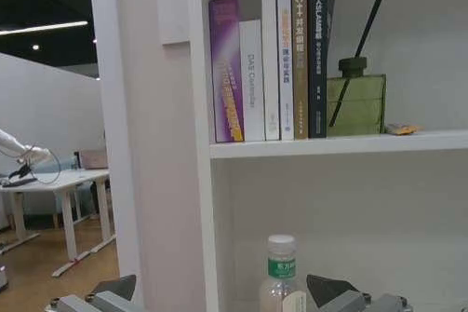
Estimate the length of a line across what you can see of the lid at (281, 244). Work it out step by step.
True size: about 3.9 cm
Opposite edges: (268, 244), (295, 244)
Size in the image = 295 - 268 = 27 px
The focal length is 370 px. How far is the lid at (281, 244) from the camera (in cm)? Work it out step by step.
Distance = focal length * true size / size in the image = 370 * 3.9 / 27 = 53.4 cm
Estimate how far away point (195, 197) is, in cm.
77.6
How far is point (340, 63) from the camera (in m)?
0.57
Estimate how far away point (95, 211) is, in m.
4.94
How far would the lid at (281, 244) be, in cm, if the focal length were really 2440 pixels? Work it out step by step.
Distance = focal length * true size / size in the image = 2440 * 3.9 / 27 = 352.4 cm
